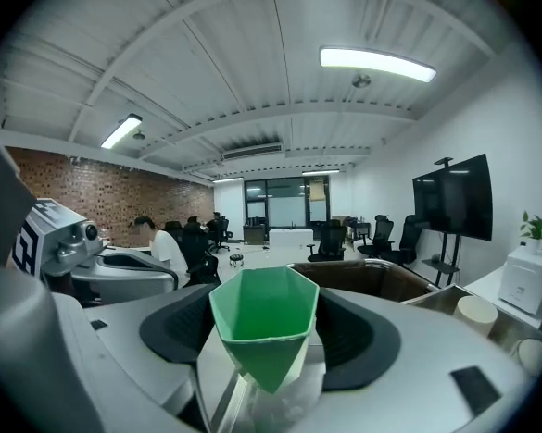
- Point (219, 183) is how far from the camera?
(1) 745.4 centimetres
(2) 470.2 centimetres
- (2) 470.2 centimetres
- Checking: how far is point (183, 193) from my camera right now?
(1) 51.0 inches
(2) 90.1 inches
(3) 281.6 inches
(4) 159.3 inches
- (4) 159.3 inches
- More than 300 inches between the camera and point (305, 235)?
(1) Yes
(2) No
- (2) No
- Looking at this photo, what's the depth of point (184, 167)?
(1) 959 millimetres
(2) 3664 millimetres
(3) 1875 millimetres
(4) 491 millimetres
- (2) 3664 millimetres
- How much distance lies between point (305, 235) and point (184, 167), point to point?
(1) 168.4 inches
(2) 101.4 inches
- (1) 168.4 inches
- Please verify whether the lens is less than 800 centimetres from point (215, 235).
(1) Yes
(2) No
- (1) Yes
